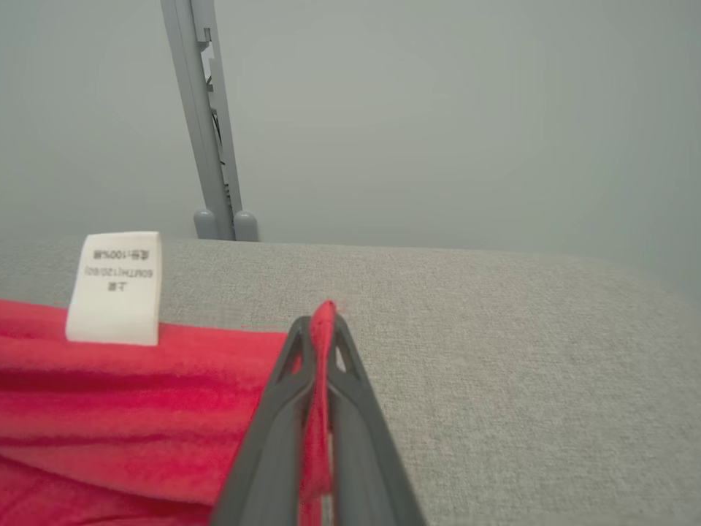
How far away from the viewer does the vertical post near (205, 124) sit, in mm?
533 millimeters
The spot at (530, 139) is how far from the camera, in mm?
531 millimeters
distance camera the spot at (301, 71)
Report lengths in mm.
489 millimeters
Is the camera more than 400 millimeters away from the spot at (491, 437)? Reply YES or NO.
NO
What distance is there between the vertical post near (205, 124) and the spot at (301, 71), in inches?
6.4 inches
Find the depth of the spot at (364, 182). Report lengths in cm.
56.9 centimeters
